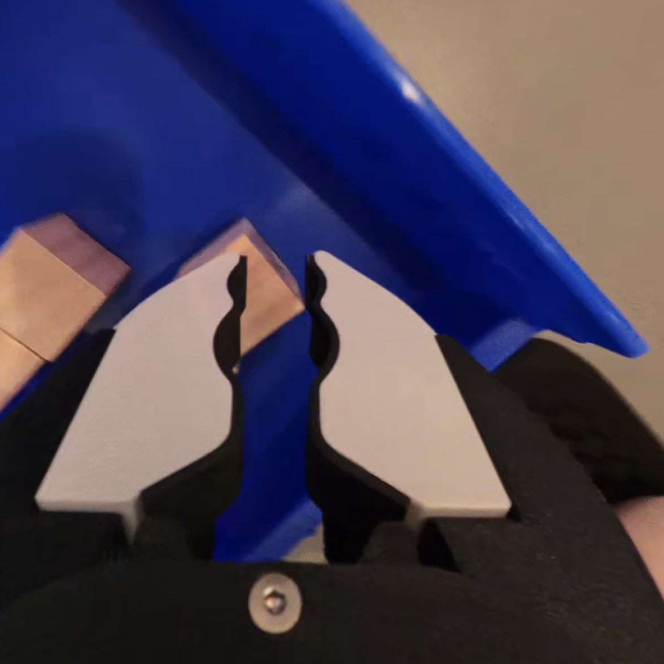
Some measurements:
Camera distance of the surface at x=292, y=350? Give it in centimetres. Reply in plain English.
The surface at x=292, y=350 lies at roughly 22.9 cm from the camera.
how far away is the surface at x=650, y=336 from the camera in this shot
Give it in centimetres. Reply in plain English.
Looking through the camera, the surface at x=650, y=336 is about 25.9 cm away.
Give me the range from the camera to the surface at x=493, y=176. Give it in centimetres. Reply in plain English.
The picture puts the surface at x=493, y=176 at a depth of 11.0 cm.
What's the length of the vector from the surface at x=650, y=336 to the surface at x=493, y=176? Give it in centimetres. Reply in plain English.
The surface at x=650, y=336 and the surface at x=493, y=176 sit about 19.8 cm from each other.
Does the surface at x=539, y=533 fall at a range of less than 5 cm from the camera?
No.
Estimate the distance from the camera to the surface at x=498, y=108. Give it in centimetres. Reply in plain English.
Relative to the camera, the surface at x=498, y=108 sits at a depth of 19.9 cm.
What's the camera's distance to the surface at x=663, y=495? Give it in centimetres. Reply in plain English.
In camera coordinates, the surface at x=663, y=495 has a depth of 27.3 cm.
